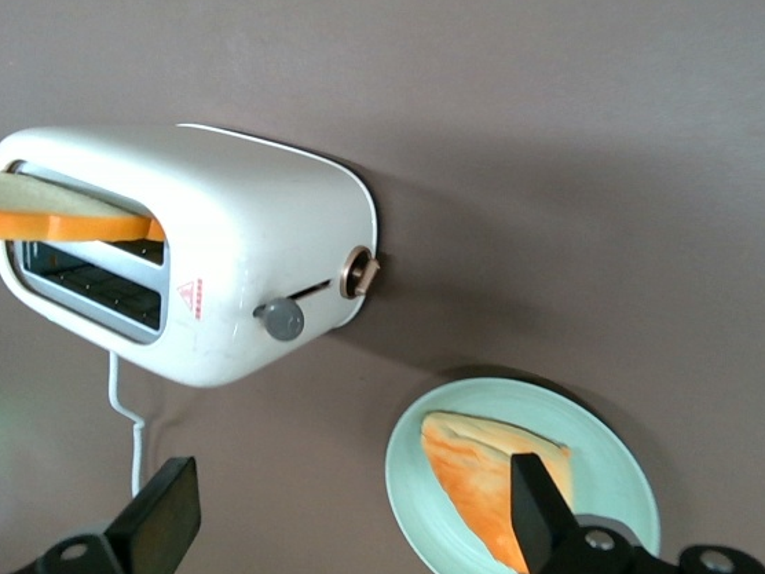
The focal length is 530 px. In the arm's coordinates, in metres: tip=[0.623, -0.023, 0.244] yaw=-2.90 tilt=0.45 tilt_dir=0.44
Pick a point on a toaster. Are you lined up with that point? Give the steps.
Toaster: pixel (263, 264)
Where the gripper would land: (529, 278)
Gap right in the picture ≈ -0.112 m
Gap up in the picture ≈ 0.029 m
Picture right, in the arm's axes = (cos(yaw), sin(yaw)) = (cos(-2.90), sin(-2.90)) = (-0.971, -0.239)
Picture up, in the arm's axes = (-sin(yaw), cos(yaw)) = (0.239, -0.971)
Move = gap right · picture right + gap up · picture up = -0.112 · (-0.971, -0.239) + 0.029 · (0.239, -0.971) = (0.116, -0.001) m
New position = tip + move = (0.623, -0.023) + (0.116, -0.001) = (0.739, -0.024) m
Distance to move = √(0.116² + (-0.001)²) = 0.116 m
Lined up (within 0.02 m)? 0.116 ≥ 0.02, so no
